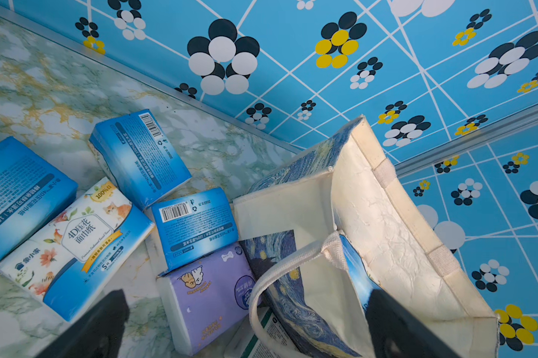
The estimate for the length of the lilac pack near [204, 290] is 143 millimetres.
